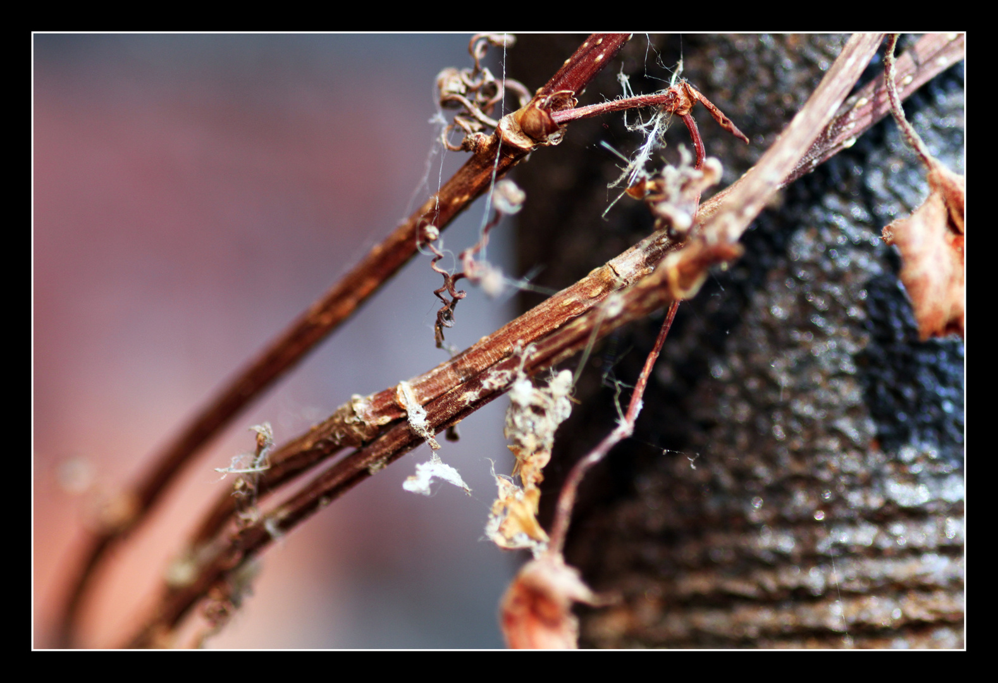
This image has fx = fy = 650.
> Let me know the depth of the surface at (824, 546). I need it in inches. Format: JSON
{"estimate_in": 3.9}
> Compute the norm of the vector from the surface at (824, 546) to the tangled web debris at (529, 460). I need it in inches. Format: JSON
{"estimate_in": 2.2}
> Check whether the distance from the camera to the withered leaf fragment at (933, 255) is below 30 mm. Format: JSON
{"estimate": false}
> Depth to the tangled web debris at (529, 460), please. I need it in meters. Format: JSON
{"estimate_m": 0.075}
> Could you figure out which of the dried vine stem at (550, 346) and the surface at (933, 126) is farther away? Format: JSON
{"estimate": "surface at (933, 126)"}
